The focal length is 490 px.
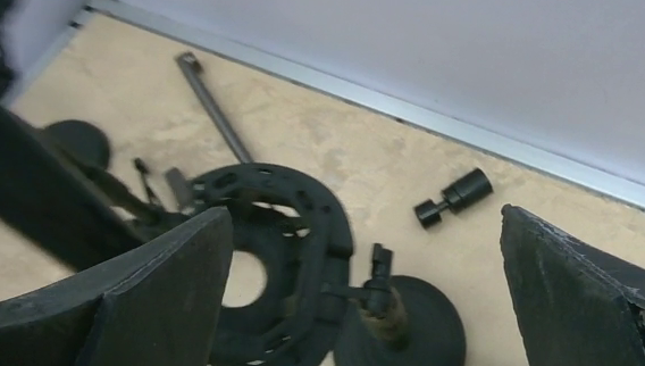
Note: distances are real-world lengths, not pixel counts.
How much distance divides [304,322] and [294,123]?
1.077ft

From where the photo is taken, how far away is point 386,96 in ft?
1.713

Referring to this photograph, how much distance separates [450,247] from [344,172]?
0.413ft

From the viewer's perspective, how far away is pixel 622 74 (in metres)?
0.332

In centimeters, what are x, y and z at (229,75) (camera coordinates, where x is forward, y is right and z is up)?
(56.7, -10.4, 12.2)

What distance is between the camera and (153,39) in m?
0.614

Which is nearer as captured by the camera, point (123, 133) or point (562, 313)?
point (562, 313)

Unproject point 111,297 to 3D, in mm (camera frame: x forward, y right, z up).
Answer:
(85, -34, -19)

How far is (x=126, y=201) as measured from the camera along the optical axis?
0.387 m

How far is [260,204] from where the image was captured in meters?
0.255

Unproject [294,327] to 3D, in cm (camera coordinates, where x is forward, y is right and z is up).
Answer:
(21.9, -1.1, -6.3)

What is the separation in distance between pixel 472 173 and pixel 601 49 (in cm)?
15.1

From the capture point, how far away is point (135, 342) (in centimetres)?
9.1

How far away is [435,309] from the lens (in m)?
0.401

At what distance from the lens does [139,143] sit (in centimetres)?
55.2

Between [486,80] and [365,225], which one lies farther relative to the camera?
[365,225]

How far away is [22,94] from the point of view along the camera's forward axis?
2.035 feet

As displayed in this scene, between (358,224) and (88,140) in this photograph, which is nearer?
(358,224)

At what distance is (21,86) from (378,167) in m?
0.479

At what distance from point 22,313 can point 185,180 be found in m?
0.452

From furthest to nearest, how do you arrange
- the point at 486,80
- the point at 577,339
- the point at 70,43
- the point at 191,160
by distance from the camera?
the point at 70,43 → the point at 191,160 → the point at 486,80 → the point at 577,339

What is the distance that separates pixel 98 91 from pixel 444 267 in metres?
0.443

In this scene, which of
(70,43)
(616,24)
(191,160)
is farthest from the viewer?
(70,43)
